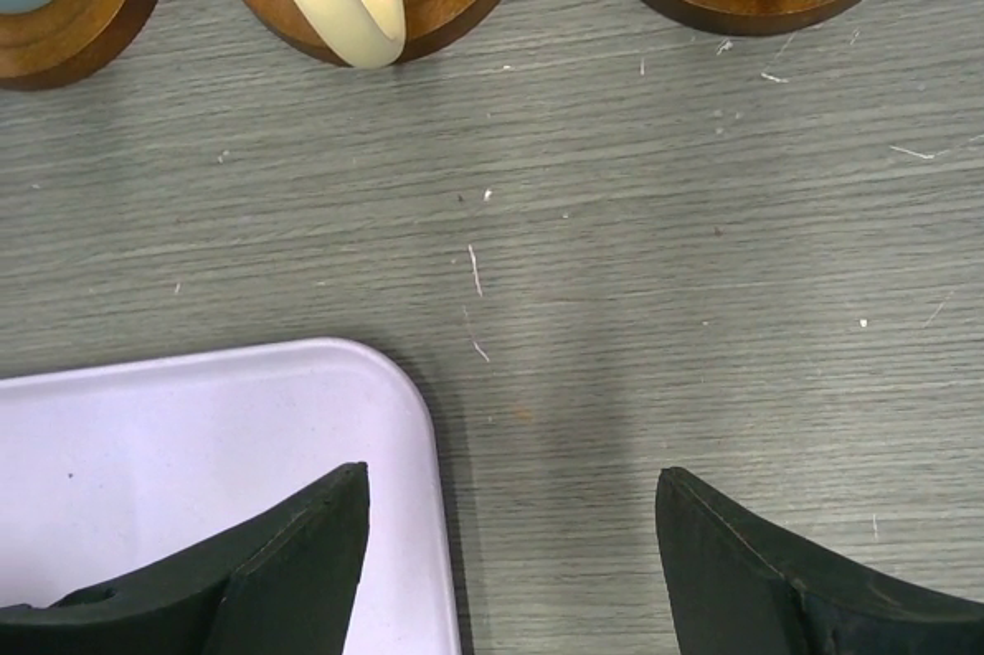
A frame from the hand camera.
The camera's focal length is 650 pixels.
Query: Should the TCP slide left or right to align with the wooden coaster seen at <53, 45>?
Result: left
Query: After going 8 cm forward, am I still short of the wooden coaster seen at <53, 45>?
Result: yes
